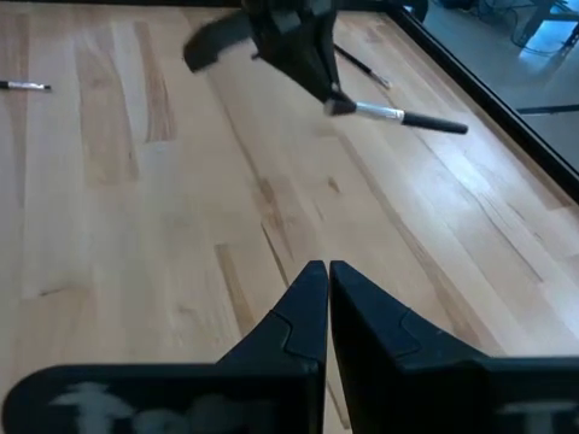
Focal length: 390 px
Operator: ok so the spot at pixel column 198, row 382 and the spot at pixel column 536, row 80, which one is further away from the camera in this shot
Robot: spot at pixel column 536, row 80
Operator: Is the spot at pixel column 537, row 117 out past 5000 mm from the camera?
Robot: No.
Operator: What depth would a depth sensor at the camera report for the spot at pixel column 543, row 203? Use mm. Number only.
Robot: 425
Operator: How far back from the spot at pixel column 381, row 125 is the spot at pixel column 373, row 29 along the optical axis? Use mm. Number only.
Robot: 165
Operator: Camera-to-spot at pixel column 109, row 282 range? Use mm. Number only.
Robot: 279
